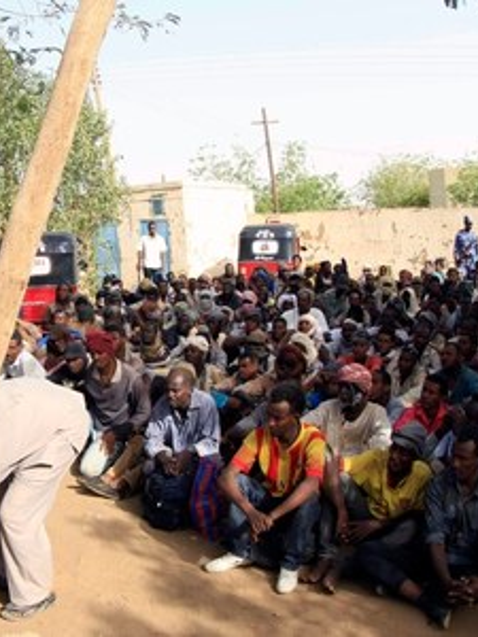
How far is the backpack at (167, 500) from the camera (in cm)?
589.8
